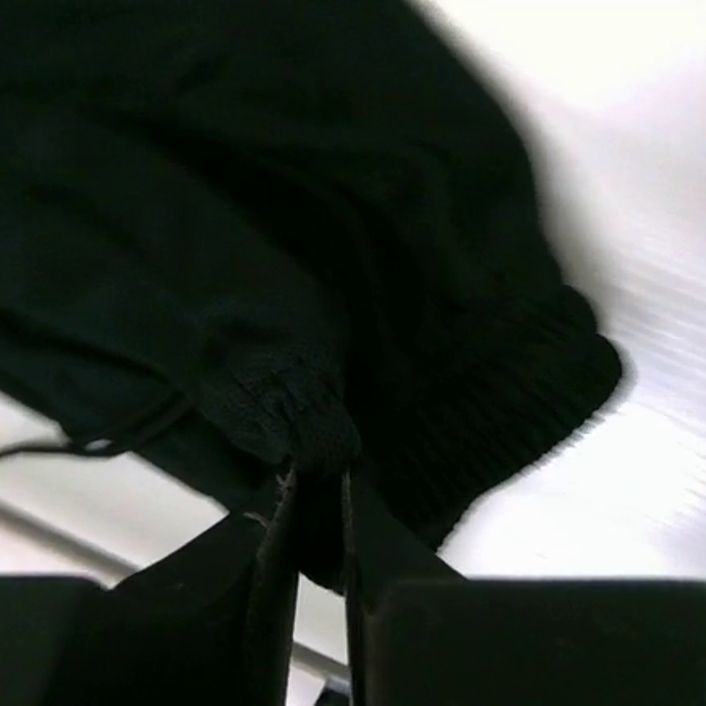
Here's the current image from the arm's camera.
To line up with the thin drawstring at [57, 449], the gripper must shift left.
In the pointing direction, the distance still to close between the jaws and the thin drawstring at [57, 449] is 0.096 metres.
